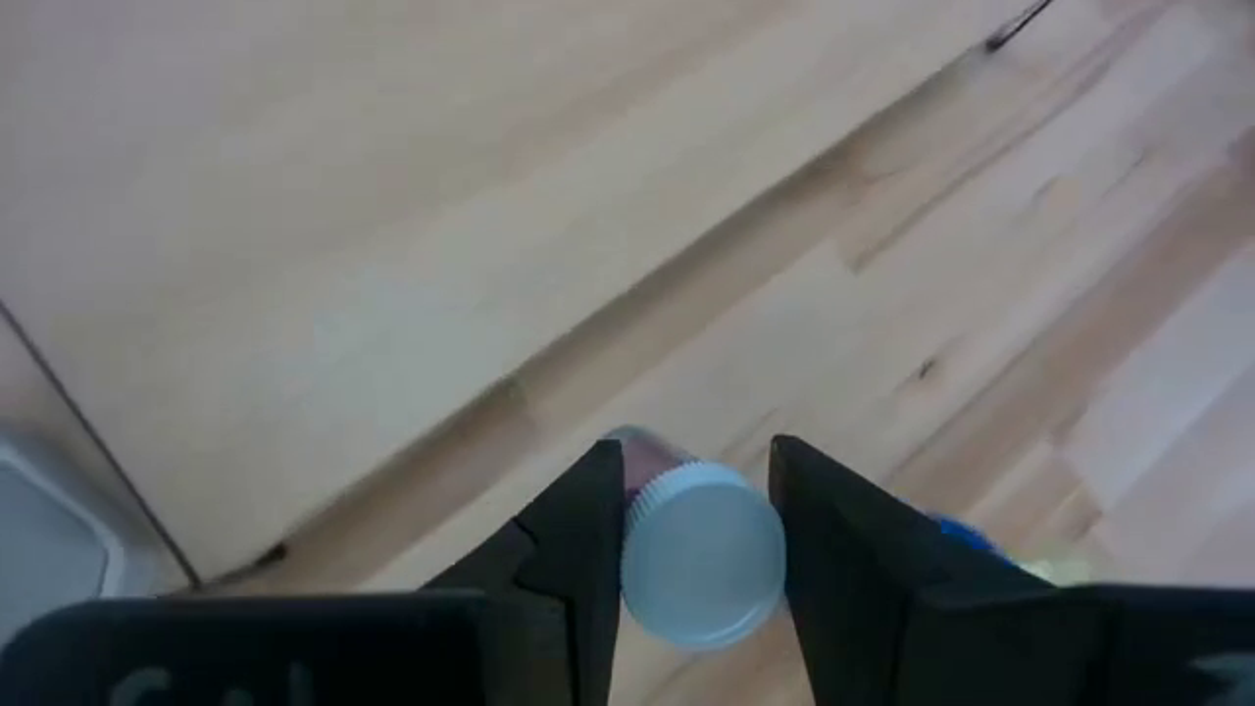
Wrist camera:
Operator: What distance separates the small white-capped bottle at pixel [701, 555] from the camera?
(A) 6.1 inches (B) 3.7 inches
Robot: (B)
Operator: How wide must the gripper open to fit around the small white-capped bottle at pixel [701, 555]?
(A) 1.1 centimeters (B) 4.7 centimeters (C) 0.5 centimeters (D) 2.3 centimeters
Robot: (D)
